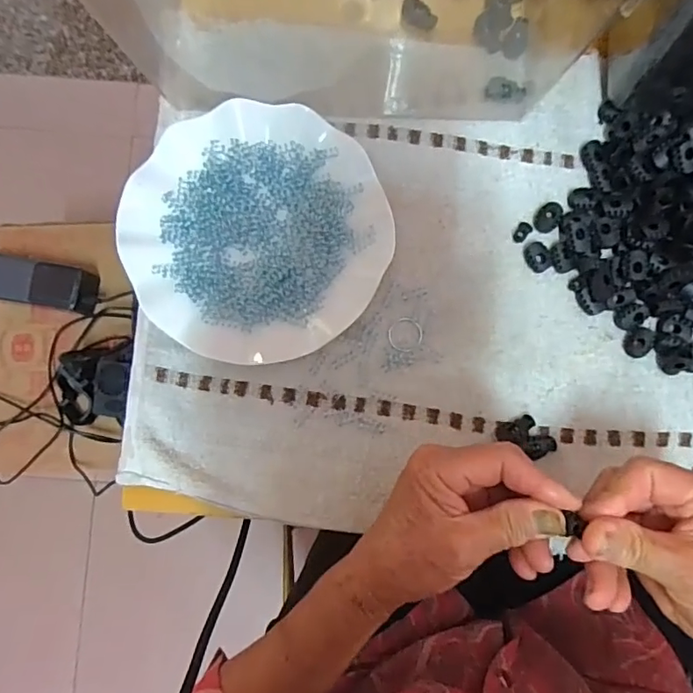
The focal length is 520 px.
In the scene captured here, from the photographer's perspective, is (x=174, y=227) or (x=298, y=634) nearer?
(x=298, y=634)

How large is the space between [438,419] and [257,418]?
0.131 metres

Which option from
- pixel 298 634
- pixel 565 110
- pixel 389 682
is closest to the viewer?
pixel 298 634

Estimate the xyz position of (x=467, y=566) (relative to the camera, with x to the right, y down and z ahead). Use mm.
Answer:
(65, 118, 277)

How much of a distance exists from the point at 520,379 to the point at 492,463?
10.7 centimetres

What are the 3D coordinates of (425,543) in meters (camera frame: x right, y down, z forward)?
(0.043, 0.107, 0.282)

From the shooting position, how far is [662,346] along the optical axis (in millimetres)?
364

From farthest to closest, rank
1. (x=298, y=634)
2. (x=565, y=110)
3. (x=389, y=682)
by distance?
(x=565, y=110) → (x=389, y=682) → (x=298, y=634)

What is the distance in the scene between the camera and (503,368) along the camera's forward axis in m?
0.377

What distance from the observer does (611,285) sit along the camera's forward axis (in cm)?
36.9

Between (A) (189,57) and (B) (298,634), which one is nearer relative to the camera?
(B) (298,634)

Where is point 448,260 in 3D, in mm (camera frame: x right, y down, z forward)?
(76, -63, 382)

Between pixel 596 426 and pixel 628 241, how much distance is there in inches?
5.31

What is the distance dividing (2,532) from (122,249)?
4.597ft

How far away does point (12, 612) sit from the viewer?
4.400ft

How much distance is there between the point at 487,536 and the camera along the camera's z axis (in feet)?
0.920

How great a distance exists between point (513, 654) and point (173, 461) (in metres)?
0.275

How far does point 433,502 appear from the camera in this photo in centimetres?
28.8

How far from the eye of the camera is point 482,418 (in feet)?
1.226

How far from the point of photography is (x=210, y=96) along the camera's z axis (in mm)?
379

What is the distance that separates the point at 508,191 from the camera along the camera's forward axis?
387 mm

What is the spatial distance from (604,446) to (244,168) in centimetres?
32.9

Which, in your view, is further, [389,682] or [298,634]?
[389,682]
